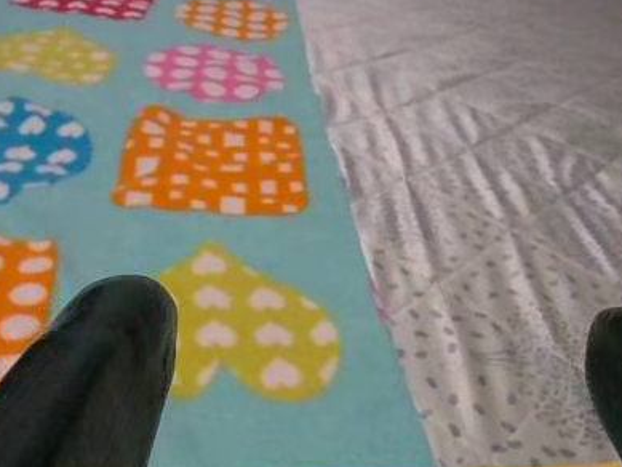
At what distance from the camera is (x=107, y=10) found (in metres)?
0.69

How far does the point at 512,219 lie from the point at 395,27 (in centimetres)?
41.8

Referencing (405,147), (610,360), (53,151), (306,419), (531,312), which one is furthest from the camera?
(405,147)

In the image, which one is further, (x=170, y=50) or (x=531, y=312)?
(x=170, y=50)

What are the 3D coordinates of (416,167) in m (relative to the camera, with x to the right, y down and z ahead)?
(0.085, -0.053, 0.525)

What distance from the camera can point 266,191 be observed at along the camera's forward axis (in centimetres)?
45.5

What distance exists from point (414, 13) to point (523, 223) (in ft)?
1.62

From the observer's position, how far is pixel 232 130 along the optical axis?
52.1 centimetres

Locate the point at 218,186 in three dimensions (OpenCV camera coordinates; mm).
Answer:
(-62, -31, 451)

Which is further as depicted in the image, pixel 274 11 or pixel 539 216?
pixel 274 11

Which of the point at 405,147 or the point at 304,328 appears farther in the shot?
the point at 405,147

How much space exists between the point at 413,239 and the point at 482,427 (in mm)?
157

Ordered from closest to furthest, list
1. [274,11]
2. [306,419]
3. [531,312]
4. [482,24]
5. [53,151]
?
1. [306,419]
2. [531,312]
3. [53,151]
4. [274,11]
5. [482,24]

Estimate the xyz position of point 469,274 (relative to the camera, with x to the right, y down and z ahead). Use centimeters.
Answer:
(10.2, 2.6, 41.6)

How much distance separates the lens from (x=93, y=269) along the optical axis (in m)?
0.37

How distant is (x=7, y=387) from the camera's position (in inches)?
2.73

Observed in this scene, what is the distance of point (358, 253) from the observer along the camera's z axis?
16.16 inches

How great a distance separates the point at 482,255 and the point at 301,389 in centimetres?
18.2

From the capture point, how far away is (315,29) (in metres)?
0.76

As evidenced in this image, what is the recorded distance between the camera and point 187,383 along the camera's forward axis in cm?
30.8

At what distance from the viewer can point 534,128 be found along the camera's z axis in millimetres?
628

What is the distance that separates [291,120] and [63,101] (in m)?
0.18

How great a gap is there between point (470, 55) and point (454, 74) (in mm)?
79
